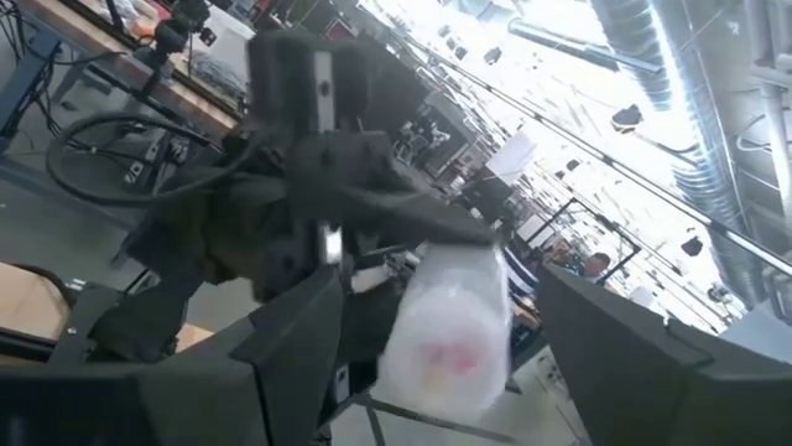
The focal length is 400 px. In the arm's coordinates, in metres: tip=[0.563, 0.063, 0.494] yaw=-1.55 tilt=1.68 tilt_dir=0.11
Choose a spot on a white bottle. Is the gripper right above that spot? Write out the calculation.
White bottle: at (443, 361)
Where the gripper would land: (428, 300)
Offset right in the picture ≈ 0.011 m
Offset up in the picture ≈ -0.009 m
Picture right, in the arm's axes = (cos(yaw), sin(yaw)) = (cos(-1.55), sin(-1.55)) = (0.021, -1.000)
Picture up, in the arm's axes = (-sin(yaw), cos(yaw)) = (1.000, 0.021)
Move = offset right × picture right + offset up × picture up = 0.011 × (0.021, -1.000) + (-0.009) × (1.000, 0.021) = (-0.009, -0.011) m
Goal = tip + move = (0.563, 0.063) + (-0.009, -0.011) = (0.554, 0.052) m
Distance to move = √((-0.009)² + (-0.011)²) = 0.014 m
Lined up (within 0.02 m)? 0.014 < 0.02, so yes
